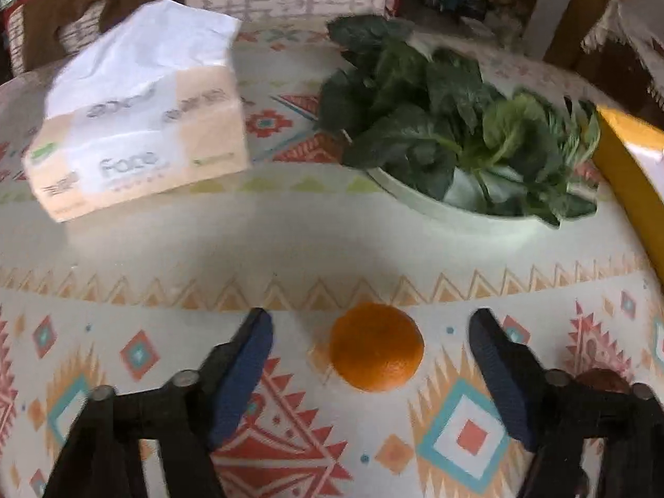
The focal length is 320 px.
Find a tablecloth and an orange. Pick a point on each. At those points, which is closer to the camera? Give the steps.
Tablecloth: pixel (279, 241), depth ≈ 15.7 cm
Orange: pixel (376, 346), depth ≈ 10.4 cm
Depths: 10.4 < 15.7
Answer: orange
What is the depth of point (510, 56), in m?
0.398
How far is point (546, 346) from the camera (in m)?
0.145
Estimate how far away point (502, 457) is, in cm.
10.9
